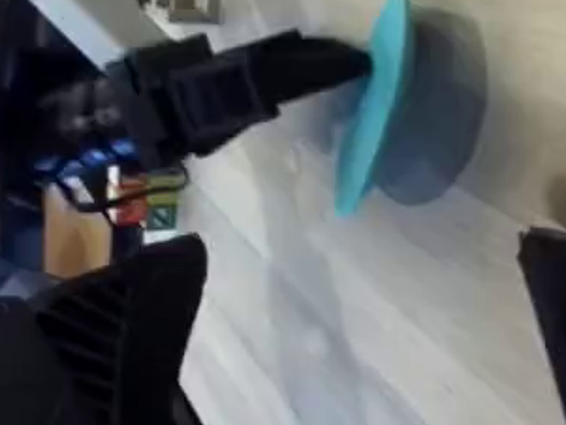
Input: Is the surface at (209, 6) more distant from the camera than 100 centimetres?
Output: No.
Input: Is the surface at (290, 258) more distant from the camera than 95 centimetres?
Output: No.
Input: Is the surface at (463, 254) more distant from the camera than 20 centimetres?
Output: Yes.
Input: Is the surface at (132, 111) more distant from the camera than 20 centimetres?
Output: Yes.
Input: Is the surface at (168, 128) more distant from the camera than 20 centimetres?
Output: Yes.
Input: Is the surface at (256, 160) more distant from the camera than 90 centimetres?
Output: No.
